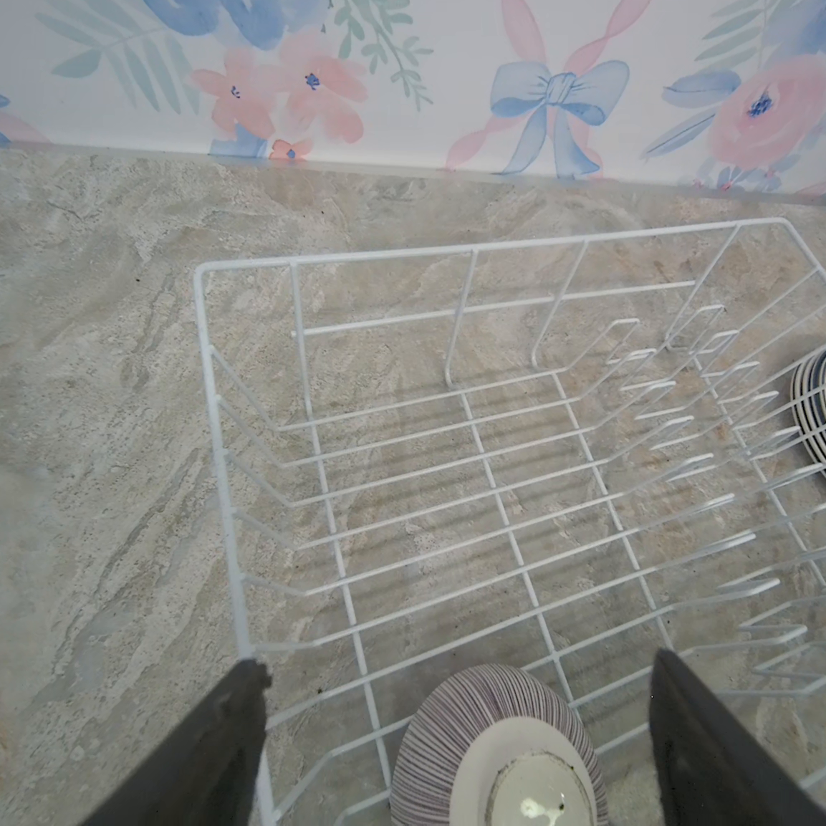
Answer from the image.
Next target the upturned striped bowl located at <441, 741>: what gripper-frame move gets the fingertips there? (in meters) No need to be exact.
Left: 0.00 metres, then down: 0.15 metres, then forward: 0.08 metres
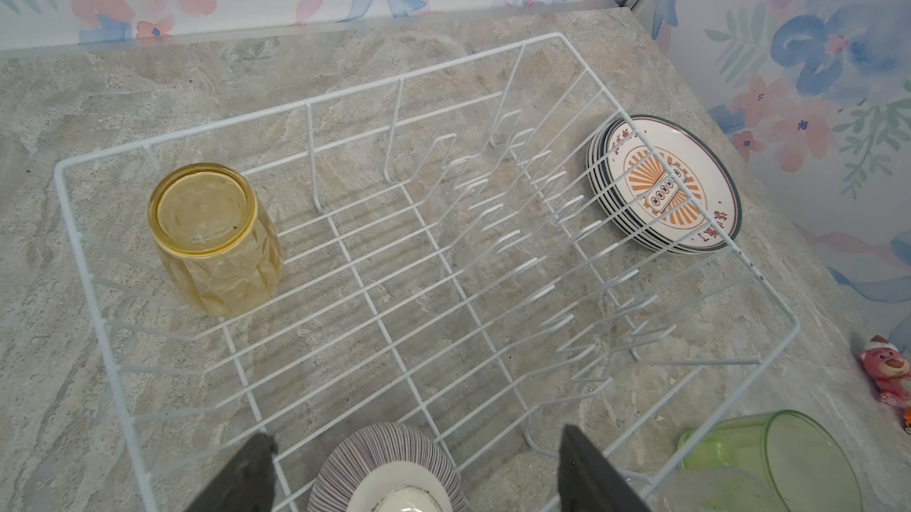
Next target the striped bowl located at <384, 481>: what gripper-frame move gets the fingertips there? (in meters) No need to be exact.
Left: 0.01 metres, then down: 0.15 metres, then forward: 0.09 metres
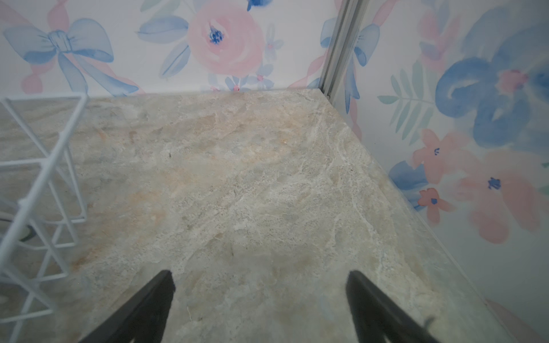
Next target the rack located at <44, 178>: what gripper-frame move gets the fingertips there? (in meters) No need to be exact.
Left: 0.12 metres, then up: 0.04 metres, then forward: 0.03 metres
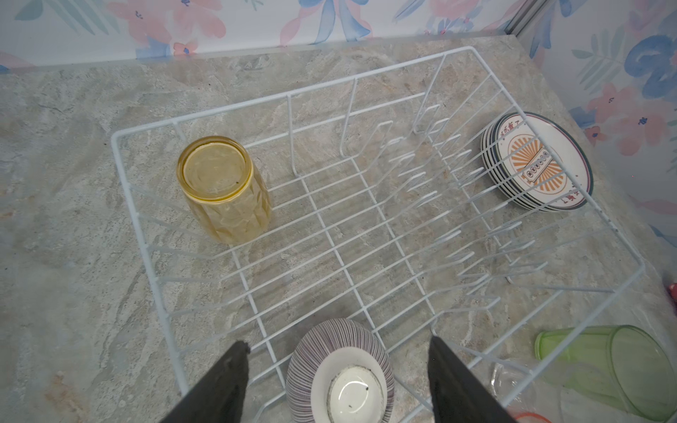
Next target the upturned bowl located at <340, 374>: what gripper-frame move gets the fingertips there? (in meters) No need to be exact.
Right: 0.01 metres, then down: 0.11 metres, then forward: 0.06 metres
